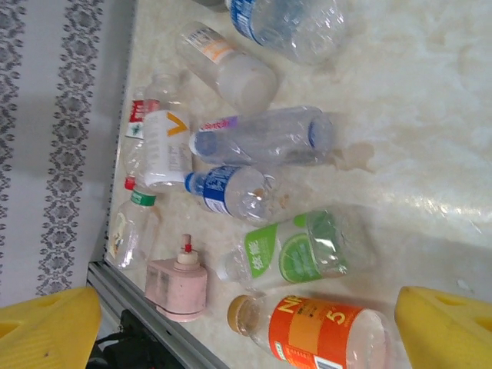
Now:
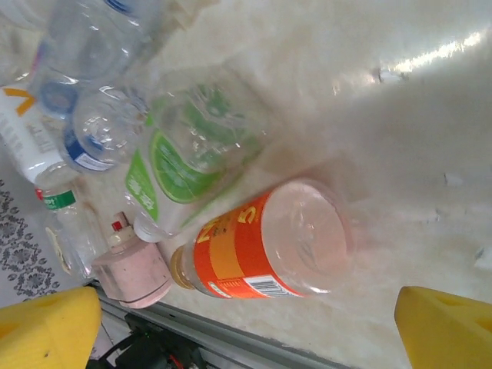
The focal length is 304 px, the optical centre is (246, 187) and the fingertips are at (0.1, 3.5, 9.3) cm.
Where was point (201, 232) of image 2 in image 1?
[282, 302]
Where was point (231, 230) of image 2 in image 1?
[318, 319]
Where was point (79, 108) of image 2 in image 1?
[241, 175]
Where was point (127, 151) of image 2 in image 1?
[258, 221]
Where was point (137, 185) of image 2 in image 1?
[257, 249]
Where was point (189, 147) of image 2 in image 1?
[323, 257]
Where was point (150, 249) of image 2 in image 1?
[204, 279]
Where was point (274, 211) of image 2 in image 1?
[360, 326]
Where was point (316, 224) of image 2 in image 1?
[374, 345]
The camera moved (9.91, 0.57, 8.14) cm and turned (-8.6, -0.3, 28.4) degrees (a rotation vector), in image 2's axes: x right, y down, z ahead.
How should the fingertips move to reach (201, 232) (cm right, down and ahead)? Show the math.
In image 1: (282, 302)
Lens distortion: small
Corrected for the turn = (282, 302) rotated by (8.6, 0.3, -28.4) degrees = (320, 224)
Disparity in x = 320 - 201 = 119 px
Pixels from centre = 320 - 246 = 74 px
Depth = (focal length * move right - pixels from centre * move ahead) / disparity = (304 * 9.91 - 74 * 8.14) / 119 = (3012.64 - 602.36) / 119 = 2410.28 / 119 = 20.3 cm
Right of the camera = (x - centre x) * depth / focal length = (201 - 246) * 20.3 / 304 = -3.0 cm
Down from the camera = (y - centre y) * depth / focal length = (232 - 187) * 20.3 / 304 = 3.0 cm
From the fingertips = (right, down, depth) - fingertips = (-3.0, 3.0, 20.3) - (0.1, 3.5, 9.3) = (-3.1, -0.5, 11.0) cm
Between the fingers? no
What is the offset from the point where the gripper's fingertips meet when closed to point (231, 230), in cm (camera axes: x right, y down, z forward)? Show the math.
In image 1: (318, 319)
Lens distortion: small
Corrected for the turn = (318, 319) rotated by (8.6, 0.3, -28.4) degrees = (358, 222)
Disparity in x = 358 - 231 = 127 px
Pixels from centre = 358 - 246 = 112 px
Depth = (focal length * move right - pixels from centre * move ahead) / disparity = (304 * 9.91 - 112 * 8.14) / 127 = (3012.64 - 911.68) / 127 = 2100.96 / 127 = 16.5 cm
Right of the camera = (x - centre x) * depth / focal length = (231 - 246) * 16.5 / 304 = -0.8 cm
Down from the camera = (y - centre y) * depth / focal length = (230 - 187) * 16.5 / 304 = 2.3 cm
From the fingertips = (right, down, depth) - fingertips = (-0.8, 2.3, 16.5) - (0.1, 3.5, 9.3) = (-0.9, -1.2, 7.2) cm
Between the fingers? no
